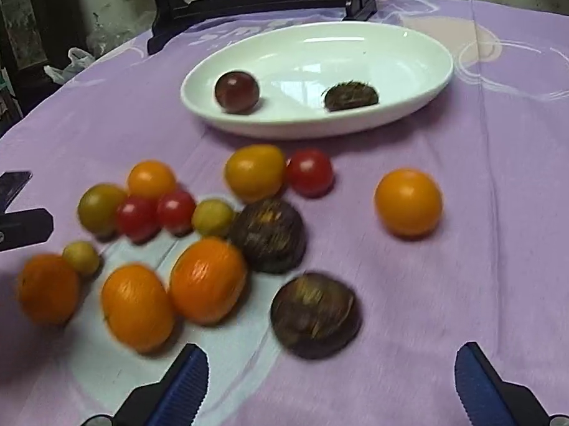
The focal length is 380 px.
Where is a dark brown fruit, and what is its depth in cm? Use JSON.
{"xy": [315, 313], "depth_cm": 16.8}
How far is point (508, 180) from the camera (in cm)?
24.1
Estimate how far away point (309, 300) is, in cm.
17.4
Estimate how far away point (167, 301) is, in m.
0.173
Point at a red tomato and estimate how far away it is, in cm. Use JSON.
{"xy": [307, 170], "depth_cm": 23.8}
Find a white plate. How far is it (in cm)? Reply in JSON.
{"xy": [294, 63], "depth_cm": 39.2}
